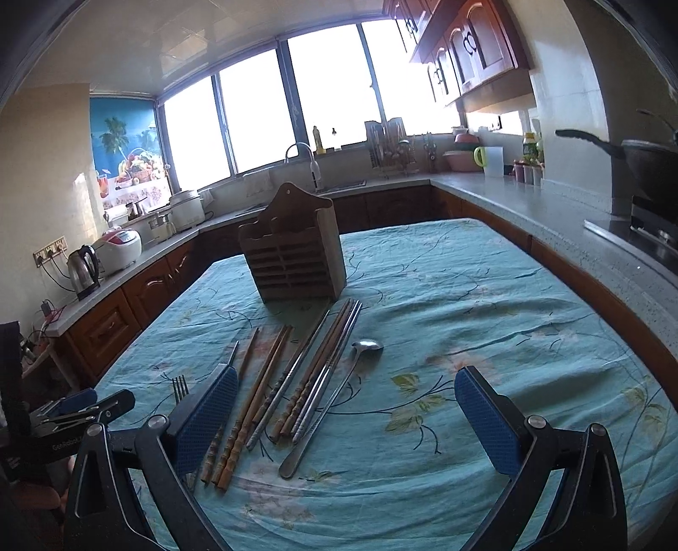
[request] Say whether point <144, 199> sits closer to the lens than the wooden holder at <291, 250> does.
a: No
b: Yes
[reply] a
[request] Determine whether point <493, 295> is positioned at a distance of less than 71 cm from the camera.
a: Yes
b: No
[reply] a
[request] depth of point <146, 367>
a: 31.6 cm
b: 96.1 cm
c: 55.1 cm
[reply] a
[request] Determine whether point <221, 320> or point <418, 79> is closer to the camera.
a: point <221, 320>
b: point <418, 79>
[reply] a
[request] From the camera, how far is point <463, 111>?
a: 153.2 cm
b: 228.9 cm
[reply] a
[request] Can you tell how far point <532, 394> is from the camera?
a: 5.4 cm
b: 29.6 cm
c: 9.5 cm
d: 16.7 cm
[reply] d
